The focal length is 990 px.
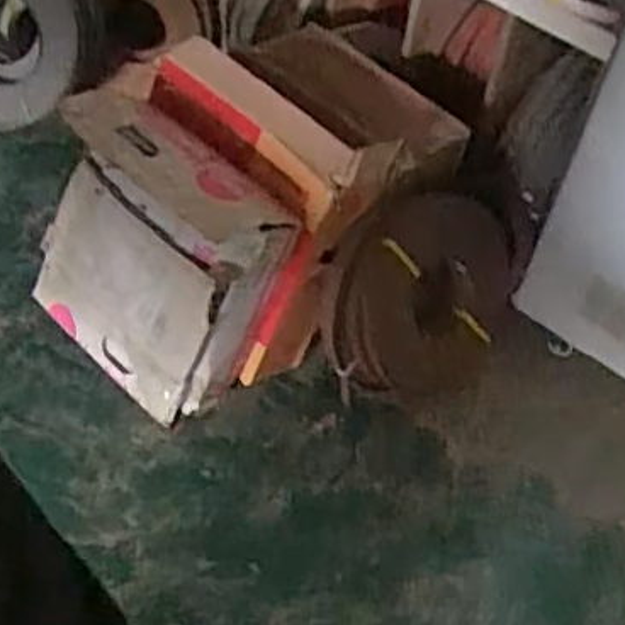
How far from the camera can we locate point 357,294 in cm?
167.5

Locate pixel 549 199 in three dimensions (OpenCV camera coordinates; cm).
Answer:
(41.0, -19.6, 169.7)

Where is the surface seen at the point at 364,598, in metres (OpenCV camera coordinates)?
(0.081, 0.450, 1.536)

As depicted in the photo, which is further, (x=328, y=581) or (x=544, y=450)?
(x=544, y=450)

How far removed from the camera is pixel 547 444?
174.8 centimetres

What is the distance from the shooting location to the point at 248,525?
1.59 metres

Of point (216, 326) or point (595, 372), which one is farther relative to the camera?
point (595, 372)

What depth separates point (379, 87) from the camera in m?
1.74

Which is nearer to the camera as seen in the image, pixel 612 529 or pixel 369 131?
pixel 612 529

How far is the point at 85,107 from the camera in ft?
5.39

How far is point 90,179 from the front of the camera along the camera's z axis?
66.67 inches

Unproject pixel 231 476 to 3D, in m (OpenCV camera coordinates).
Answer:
(-0.141, 0.287, 1.728)

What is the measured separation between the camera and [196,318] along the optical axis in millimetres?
1594

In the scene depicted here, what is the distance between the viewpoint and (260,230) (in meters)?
1.45

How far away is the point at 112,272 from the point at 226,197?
0.988 ft

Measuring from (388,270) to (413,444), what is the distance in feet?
1.04

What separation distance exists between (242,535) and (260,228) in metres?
0.50

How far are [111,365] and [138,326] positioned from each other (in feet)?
0.38

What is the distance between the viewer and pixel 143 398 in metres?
1.73

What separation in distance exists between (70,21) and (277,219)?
114.4 cm

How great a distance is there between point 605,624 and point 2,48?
72.82 inches
